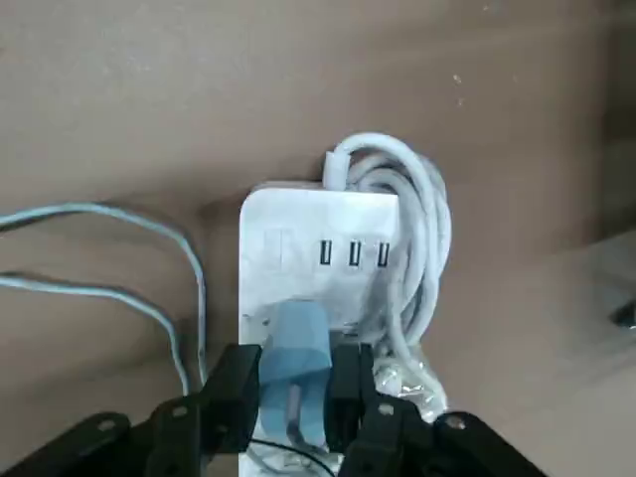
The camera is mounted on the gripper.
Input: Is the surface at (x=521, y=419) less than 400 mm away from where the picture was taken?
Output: Yep.
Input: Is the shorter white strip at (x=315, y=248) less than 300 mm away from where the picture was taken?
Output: Yep.
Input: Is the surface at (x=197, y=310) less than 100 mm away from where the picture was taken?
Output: Nope.
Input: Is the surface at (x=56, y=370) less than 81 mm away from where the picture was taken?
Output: Nope.
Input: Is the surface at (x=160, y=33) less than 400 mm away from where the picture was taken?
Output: Yep.
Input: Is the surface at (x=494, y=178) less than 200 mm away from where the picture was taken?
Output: Nope.
